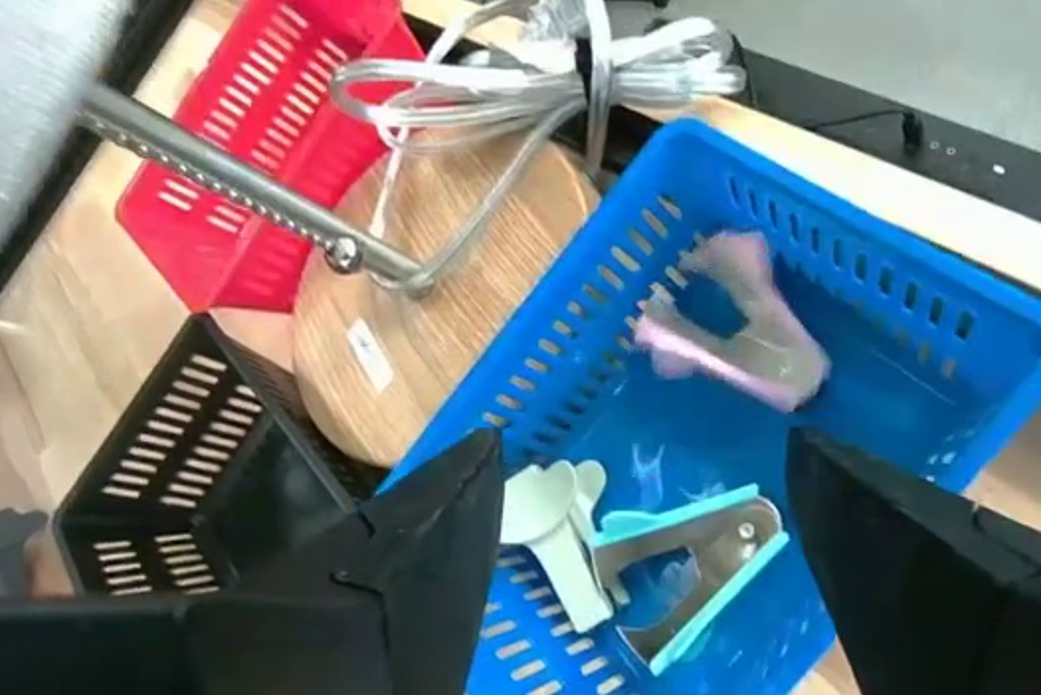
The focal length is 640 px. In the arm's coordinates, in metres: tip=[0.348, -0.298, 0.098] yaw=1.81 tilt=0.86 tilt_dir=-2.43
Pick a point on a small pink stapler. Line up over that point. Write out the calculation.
Small pink stapler: at (772, 361)
Where the gripper would land: (780, 512)
Gap right in the picture ≈ 0.006 m
Gap up in the picture ≈ 0.040 m
Picture right, in the arm's axes = (cos(yaw), sin(yaw)) = (cos(1.81), sin(1.81)) = (-0.237, 0.972)
Picture up, in the arm's axes = (-sin(yaw), cos(yaw)) = (-0.972, -0.237)
Move = gap right × picture right + gap up × picture up = 0.006 × (-0.237, 0.972) + 0.040 × (-0.972, -0.237) = (-0.040, -0.004) m
New position = tip + move = (0.348, -0.298) + (-0.040, -0.004) = (0.308, -0.302) m
Length of the move = √((-0.040)² + (-0.004)²) = 0.040 m
Lined up before the move (within 0.02 m)? 0.040 ≥ 0.02, so no
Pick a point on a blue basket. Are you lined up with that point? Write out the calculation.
Blue basket: at (948, 349)
Where the gripper would land: (780, 512)
Gap right in the picture ≈ 0.050 m
Gap up in the picture ≈ 0.034 m
Picture right, in the arm's axes = (cos(yaw), sin(yaw)) = (cos(1.81), sin(1.81)) = (-0.237, 0.972)
Picture up, in the arm's axes = (-sin(yaw), cos(yaw)) = (-0.972, -0.237)
Move = gap right × picture right + gap up × picture up = 0.050 × (-0.237, 0.972) + 0.034 × (-0.972, -0.237) = (-0.045, 0.041) m
New position = tip + move = (0.348, -0.298) + (-0.045, 0.041) = (0.303, -0.257) m
Length of the move = √((-0.045)² + 0.041²) = 0.061 m
Lined up (within 0.02 m)? 0.061 ≥ 0.02, so no
